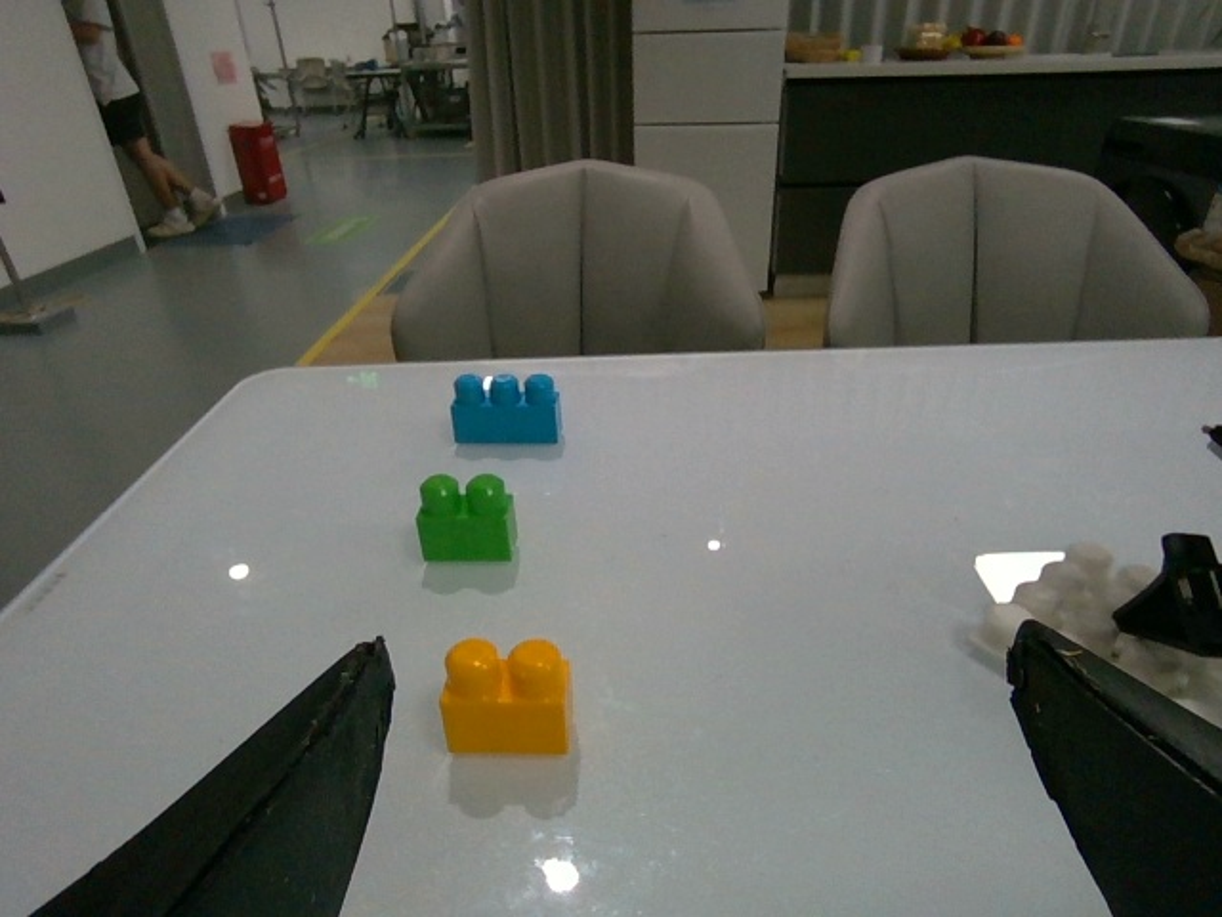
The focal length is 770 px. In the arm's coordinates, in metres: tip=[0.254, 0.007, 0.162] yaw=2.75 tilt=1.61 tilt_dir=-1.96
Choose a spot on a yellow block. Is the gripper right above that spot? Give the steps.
Yellow block: pixel (506, 696)
Where the gripper would land: below the picture
Error right in the picture ≈ -0.056 m
Error up in the picture ≈ 0.209 m
Picture right, in the arm's axes = (cos(yaw), sin(yaw)) = (cos(2.75), sin(2.75)) = (-0.924, 0.382)
Picture up, in the arm's axes = (-sin(yaw), cos(yaw)) = (-0.382, -0.924)
Move = error right · picture right + error up · picture up = -0.056 · (-0.924, 0.382) + 0.209 · (-0.382, -0.924) = (-0.028, -0.215) m
Goal = tip + move = (0.254, 0.007) + (-0.028, -0.215) = (0.226, -0.208) m
Distance to move = √((-0.028)² + (-0.215)²) = 0.217 m
Lined up (within 0.02 m)? 0.217 ≥ 0.02, so no
